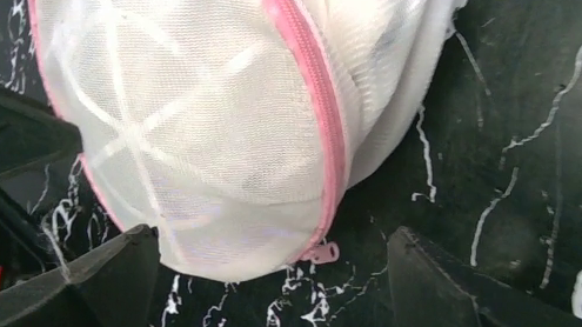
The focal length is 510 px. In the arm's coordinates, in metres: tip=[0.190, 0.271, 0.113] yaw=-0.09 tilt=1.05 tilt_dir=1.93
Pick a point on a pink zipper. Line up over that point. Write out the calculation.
Pink zipper: at (293, 22)
Going straight down, the gripper lands at: (412, 218)
Offset right in the picture ≈ 0.005 m, after correcting for the viewing angle (in raw pixels, the point is left of the landing spot)
Offset up in the picture ≈ 0.064 m
Picture right, in the arm's axes = (cos(yaw), sin(yaw)) = (cos(-0.09), sin(-0.09)) = (0.996, -0.090)
Picture up, in the arm's axes = (-sin(yaw), cos(yaw)) = (0.090, 0.996)
Move = offset right × picture right + offset up × picture up = 0.005 × (0.996, -0.090) + 0.064 × (0.090, 0.996) = (0.011, 0.063) m
Goal = tip + move = (0.190, 0.271) + (0.011, 0.063) = (0.201, 0.334) m
Length of the move = √(0.011² + 0.063²) = 0.064 m
Lined up already (within 0.02 m)? 0.064 ≥ 0.02, so no
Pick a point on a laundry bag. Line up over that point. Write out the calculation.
Laundry bag: at (241, 11)
Going straight down, the gripper lands at: (412, 218)
Offset right in the picture ≈ -0.008 m
Offset up in the picture ≈ 0.069 m
Picture right, in the arm's axes = (cos(yaw), sin(yaw)) = (cos(-0.09), sin(-0.09)) = (0.996, -0.090)
Picture up, in the arm's axes = (-sin(yaw), cos(yaw)) = (0.090, 0.996)
Move = offset right × picture right + offset up × picture up = -0.008 × (0.996, -0.090) + 0.069 × (0.090, 0.996) = (-0.002, 0.069) m
Goal = tip + move = (0.190, 0.271) + (-0.002, 0.069) = (0.188, 0.340) m
Length of the move = √((-0.002)² + 0.069²) = 0.069 m
Lined up already (within 0.02 m)? 0.069 ≥ 0.02, so no
